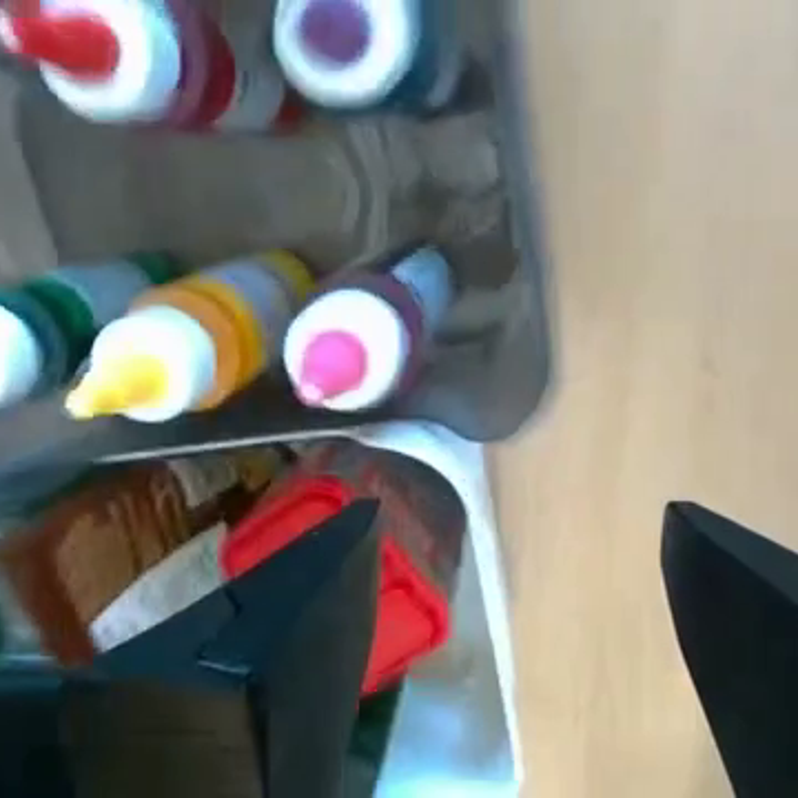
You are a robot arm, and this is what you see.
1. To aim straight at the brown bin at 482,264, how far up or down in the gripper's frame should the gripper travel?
Up: 1.6 centimetres
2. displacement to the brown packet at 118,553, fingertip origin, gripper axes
Left: 10.8 centimetres, down: 5.5 centimetres, forward: 8.3 centimetres
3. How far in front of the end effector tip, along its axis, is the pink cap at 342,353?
Around 6.2 centimetres
